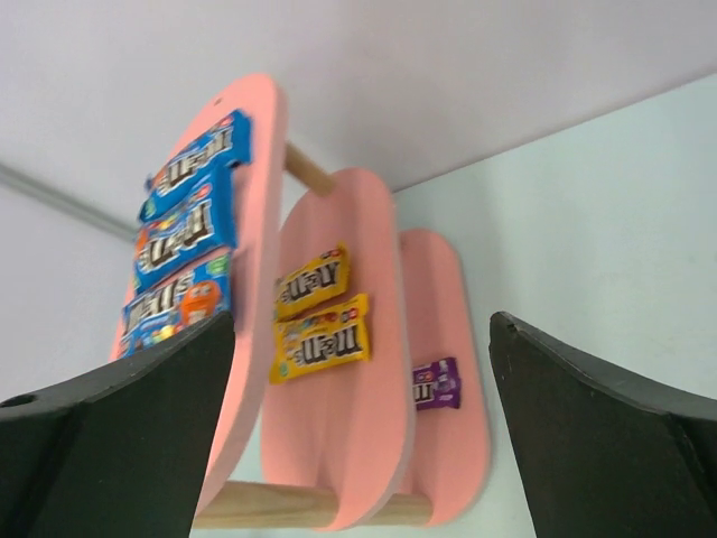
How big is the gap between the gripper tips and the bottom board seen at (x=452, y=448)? The gap between the jaw tips and the bottom board seen at (x=452, y=448) is about 0.401 m.
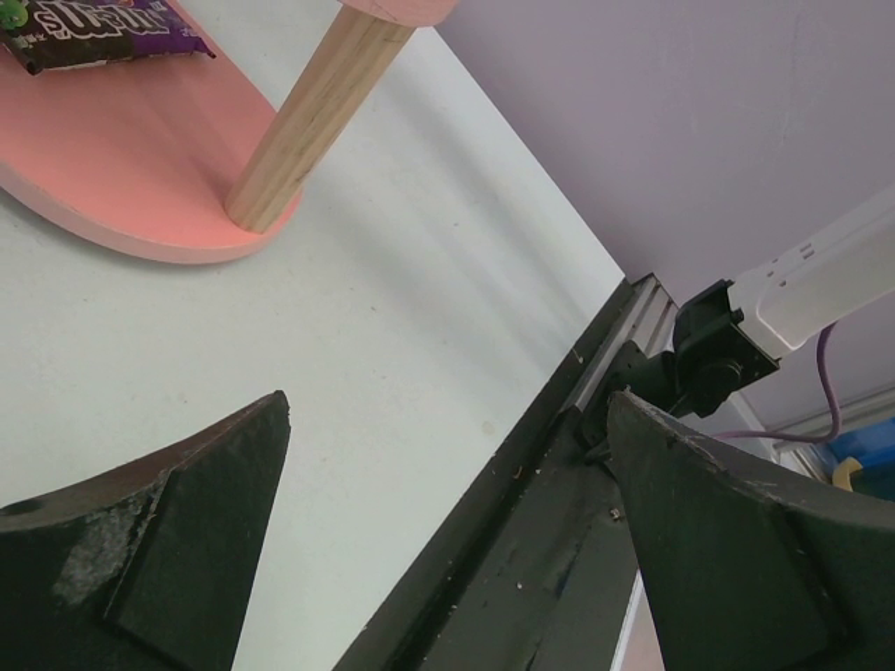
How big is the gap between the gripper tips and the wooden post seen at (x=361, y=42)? The gap between the jaw tips and the wooden post seen at (x=361, y=42) is about 0.167 m.
